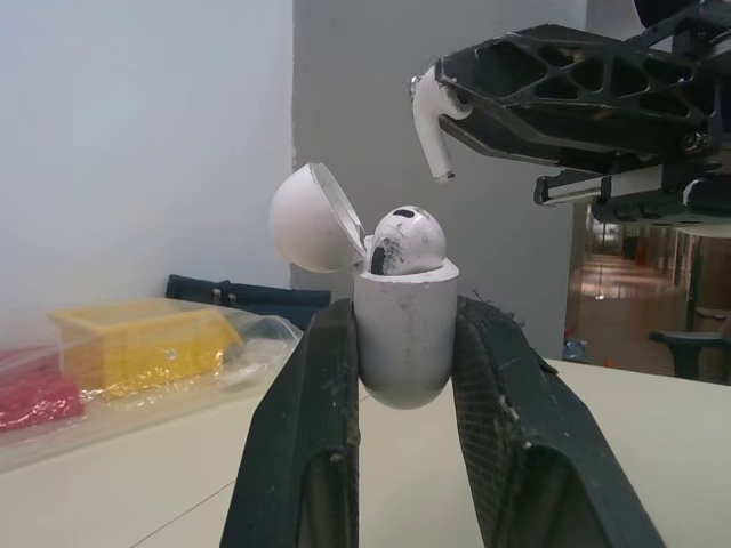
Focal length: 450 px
<question>Can you tell how far the spot at (376, 388) is from the camera (centimeters)?</question>
<answer>8.5</answer>
<question>What's the camera depth reading for the earbud case at (402, 336) (centimeters)?</question>
<answer>8.0</answer>
<question>Give me the depth of the spot at (199, 362). Answer in centimeters.</question>
<answer>43.2</answer>
<question>The spot at (570, 422) is how far from the camera (centimeters)?</question>
<answer>6.1</answer>
